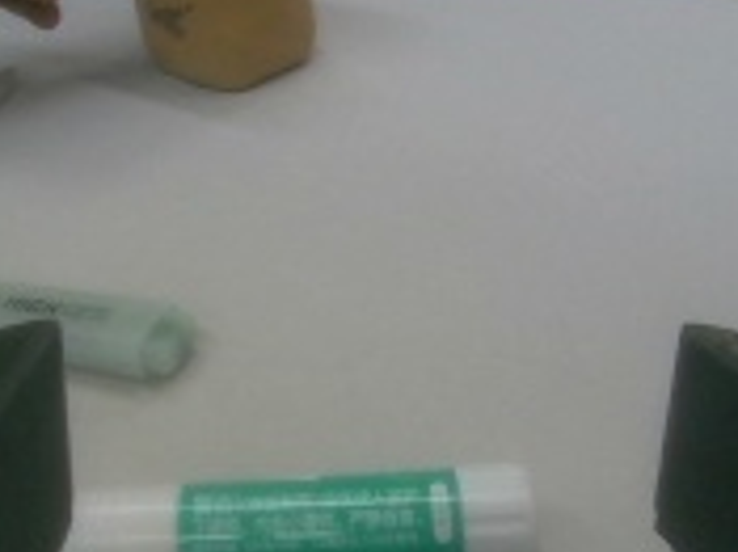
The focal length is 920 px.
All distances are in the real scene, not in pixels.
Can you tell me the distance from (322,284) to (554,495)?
10.4 cm

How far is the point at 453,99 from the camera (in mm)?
388

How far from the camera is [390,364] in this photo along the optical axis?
25.7cm

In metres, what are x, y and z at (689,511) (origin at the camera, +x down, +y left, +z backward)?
(0.024, -0.033, -0.096)

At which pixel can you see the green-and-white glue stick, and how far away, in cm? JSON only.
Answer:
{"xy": [305, 528], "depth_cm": 18.0}

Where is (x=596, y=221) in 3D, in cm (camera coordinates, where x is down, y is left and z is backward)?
(-1.7, -7.3, -30.9)

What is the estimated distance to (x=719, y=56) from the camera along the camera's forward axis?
40.5cm

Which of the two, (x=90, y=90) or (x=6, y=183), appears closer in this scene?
(x=6, y=183)

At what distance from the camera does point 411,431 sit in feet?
0.773

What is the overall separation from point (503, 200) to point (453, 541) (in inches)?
6.51

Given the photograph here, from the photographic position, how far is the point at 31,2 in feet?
1.313

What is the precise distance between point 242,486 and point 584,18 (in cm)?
33.1

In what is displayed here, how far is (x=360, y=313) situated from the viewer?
0.903ft

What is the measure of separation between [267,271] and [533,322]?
85 millimetres

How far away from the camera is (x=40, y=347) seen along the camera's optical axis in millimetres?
86

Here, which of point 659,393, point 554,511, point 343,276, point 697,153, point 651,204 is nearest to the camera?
point 554,511

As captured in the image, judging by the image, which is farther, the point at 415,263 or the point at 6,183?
the point at 6,183

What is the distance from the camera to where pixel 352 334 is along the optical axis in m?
0.268
